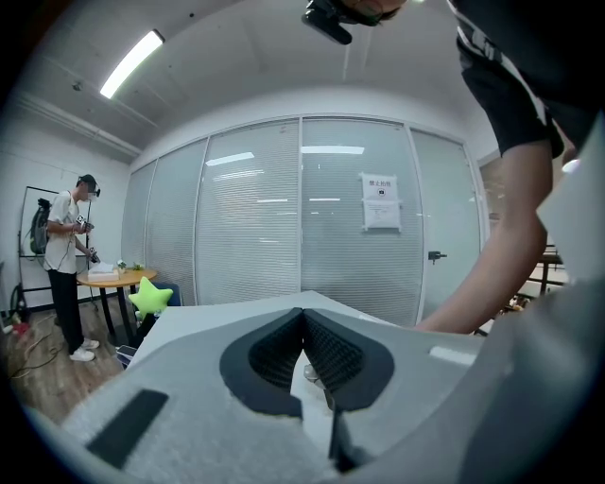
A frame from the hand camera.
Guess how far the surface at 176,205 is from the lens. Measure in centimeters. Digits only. 131.7
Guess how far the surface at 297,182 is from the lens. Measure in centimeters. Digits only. 117.9
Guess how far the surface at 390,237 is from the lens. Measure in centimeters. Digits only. 109.2
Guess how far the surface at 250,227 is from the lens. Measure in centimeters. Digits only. 120.5
